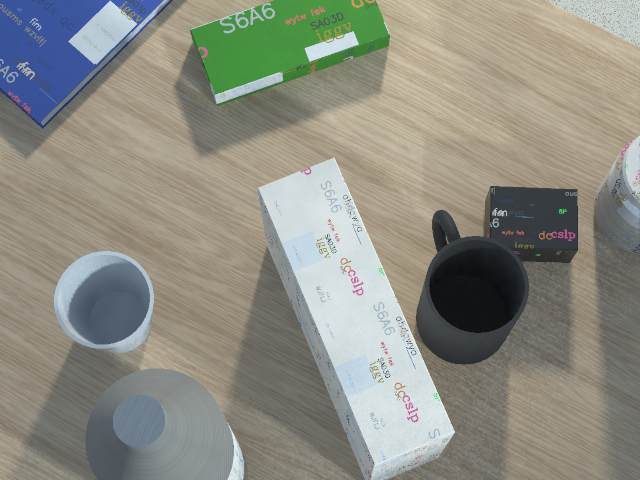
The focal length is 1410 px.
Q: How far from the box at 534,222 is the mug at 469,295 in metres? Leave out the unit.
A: 0.080
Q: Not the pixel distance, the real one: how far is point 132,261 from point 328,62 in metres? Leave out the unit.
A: 0.250
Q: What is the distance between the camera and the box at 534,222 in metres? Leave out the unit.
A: 1.113
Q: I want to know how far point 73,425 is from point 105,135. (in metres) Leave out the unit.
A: 0.243
